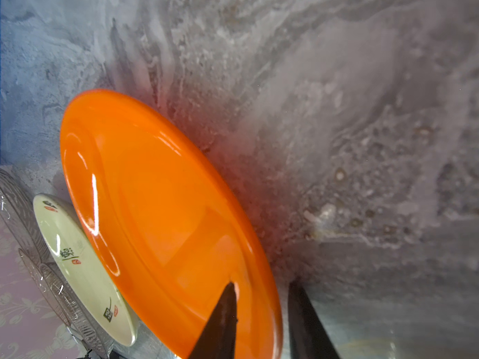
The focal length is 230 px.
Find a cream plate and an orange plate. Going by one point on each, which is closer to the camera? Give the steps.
Cream plate: at (72, 252), depth ≈ 25.0 cm
Orange plate: at (167, 225), depth ≈ 12.0 cm
Comparison: 12.0 < 25.0
Closer: orange plate
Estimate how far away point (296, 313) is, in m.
0.08
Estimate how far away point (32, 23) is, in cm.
13.7
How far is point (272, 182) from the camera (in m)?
0.08
